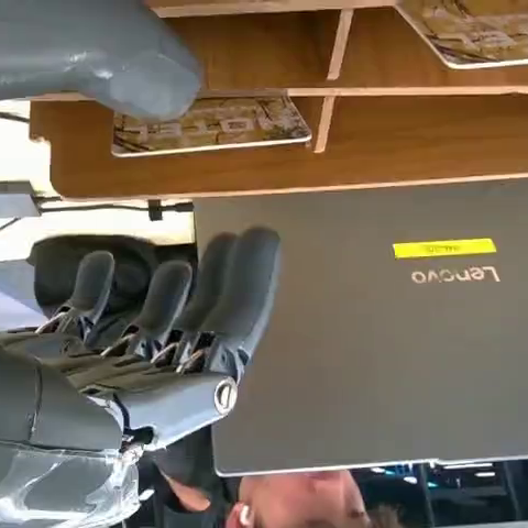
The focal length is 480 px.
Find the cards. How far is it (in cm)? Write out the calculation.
Location: (212, 123)
Opposite edges: (112, 131), (302, 115)
Size in the image = √((302 - 112)² + (131 - 115)²) = 191 px
Physical size ≈ 5.6 cm
Distance = focal length · physical size / size in the image = 480 · 5.6 / 191 = 14.1 cm
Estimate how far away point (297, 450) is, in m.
0.286
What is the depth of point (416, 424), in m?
0.293
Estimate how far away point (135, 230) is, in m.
0.568
